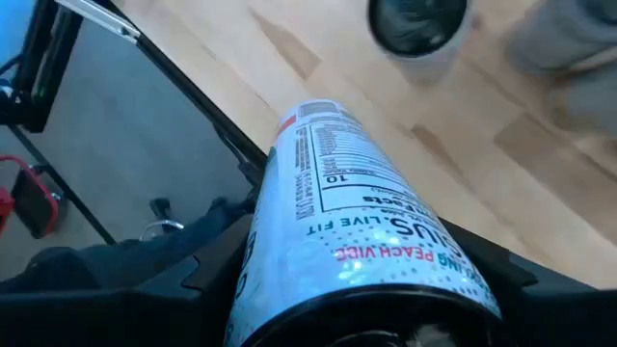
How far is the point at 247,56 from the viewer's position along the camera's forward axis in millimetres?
383

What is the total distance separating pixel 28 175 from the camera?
2110 mm

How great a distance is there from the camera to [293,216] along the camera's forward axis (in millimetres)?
83

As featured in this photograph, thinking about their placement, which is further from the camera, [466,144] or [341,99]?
[341,99]

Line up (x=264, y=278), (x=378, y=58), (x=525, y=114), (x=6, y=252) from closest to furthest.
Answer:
(x=264, y=278) < (x=525, y=114) < (x=378, y=58) < (x=6, y=252)

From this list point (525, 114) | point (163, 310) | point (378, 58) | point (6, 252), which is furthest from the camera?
point (6, 252)

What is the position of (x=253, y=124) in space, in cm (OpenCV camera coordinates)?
(-7.7, -6.1, 39.6)

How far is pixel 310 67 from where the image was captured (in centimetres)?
35.5

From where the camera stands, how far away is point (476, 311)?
2.40 inches

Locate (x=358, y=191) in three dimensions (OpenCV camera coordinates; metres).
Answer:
(0.012, 0.005, 0.086)

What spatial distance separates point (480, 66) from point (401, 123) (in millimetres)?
89

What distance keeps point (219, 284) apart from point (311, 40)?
33.0 cm

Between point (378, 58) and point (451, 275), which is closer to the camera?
point (451, 275)

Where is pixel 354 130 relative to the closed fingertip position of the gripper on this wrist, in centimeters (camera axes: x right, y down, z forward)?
(0.7, -3.7, 2.7)

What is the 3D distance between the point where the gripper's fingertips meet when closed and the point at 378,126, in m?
0.247

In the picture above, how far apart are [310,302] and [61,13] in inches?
24.48

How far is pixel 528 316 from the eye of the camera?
0.058 m

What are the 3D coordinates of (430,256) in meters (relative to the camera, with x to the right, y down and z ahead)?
(0.025, 0.018, 0.066)

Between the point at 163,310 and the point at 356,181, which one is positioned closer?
the point at 163,310

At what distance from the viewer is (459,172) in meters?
0.316

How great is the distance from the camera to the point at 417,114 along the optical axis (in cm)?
32.1

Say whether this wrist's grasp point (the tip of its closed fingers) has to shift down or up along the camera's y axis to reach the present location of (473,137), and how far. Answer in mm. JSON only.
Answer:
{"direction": "up", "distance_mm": 54}

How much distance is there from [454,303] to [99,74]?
641 millimetres

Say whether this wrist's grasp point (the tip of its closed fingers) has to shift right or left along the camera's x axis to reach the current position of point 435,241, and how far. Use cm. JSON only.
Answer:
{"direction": "right", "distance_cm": 1.7}

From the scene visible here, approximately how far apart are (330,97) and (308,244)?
0.298 meters

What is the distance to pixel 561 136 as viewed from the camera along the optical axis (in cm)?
27.9

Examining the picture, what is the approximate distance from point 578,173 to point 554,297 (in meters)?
0.299
